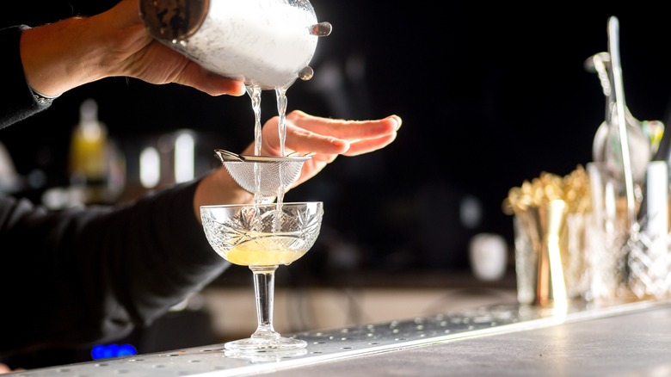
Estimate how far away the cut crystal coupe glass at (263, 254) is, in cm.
83.6
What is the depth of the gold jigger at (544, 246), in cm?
137.4
